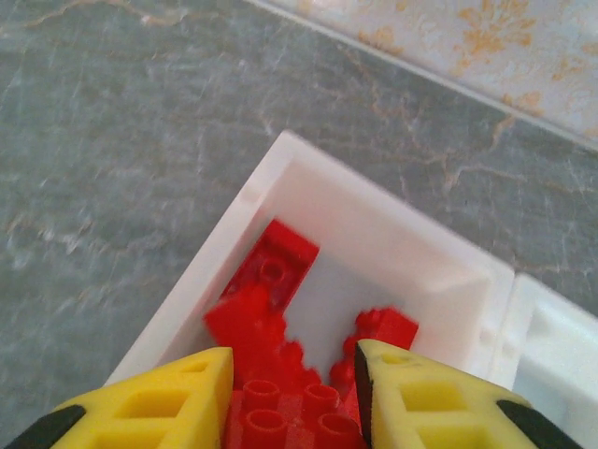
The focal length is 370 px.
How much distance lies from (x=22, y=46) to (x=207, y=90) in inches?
4.58

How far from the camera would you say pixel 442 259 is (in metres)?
0.16

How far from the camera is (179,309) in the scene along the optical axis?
0.417ft

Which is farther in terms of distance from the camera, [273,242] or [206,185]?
[206,185]

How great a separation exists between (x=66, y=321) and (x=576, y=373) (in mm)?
268

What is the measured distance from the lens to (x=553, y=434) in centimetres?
5.4

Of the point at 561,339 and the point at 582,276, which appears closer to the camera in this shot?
the point at 561,339

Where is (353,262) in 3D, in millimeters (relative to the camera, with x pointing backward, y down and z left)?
(-205, 21, -33)

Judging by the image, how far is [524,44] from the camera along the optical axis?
282 mm

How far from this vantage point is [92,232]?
20.3 centimetres

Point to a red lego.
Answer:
(290, 416)

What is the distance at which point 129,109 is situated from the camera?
23.2cm

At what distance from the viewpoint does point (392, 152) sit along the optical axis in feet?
0.87

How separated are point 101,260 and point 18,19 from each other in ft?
0.56

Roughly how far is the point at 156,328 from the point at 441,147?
0.780 ft

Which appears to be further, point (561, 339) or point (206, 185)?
point (206, 185)

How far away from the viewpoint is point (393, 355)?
8.1 centimetres

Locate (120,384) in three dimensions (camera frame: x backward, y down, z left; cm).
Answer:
(-7.0, 3.1, 3.4)
